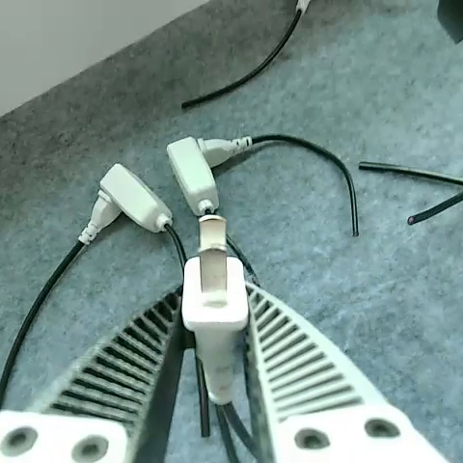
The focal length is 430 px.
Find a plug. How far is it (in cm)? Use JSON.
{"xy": [122, 187], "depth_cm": 28.6}
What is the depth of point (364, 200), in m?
0.29
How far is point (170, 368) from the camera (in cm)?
10.5
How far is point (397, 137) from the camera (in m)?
0.30
